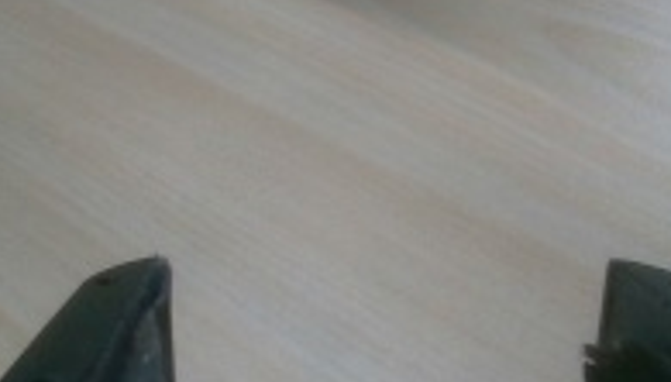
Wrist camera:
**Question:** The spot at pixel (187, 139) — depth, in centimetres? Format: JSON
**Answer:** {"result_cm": 19.5}

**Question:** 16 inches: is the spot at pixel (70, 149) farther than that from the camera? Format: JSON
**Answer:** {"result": false}

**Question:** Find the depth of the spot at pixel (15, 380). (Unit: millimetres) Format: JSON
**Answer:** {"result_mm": 67}

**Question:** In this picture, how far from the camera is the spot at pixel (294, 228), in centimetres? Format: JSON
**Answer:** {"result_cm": 17.2}

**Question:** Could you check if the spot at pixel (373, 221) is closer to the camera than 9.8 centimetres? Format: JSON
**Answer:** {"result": false}

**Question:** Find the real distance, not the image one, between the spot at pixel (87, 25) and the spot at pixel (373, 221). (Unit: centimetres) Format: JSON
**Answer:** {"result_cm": 11.6}

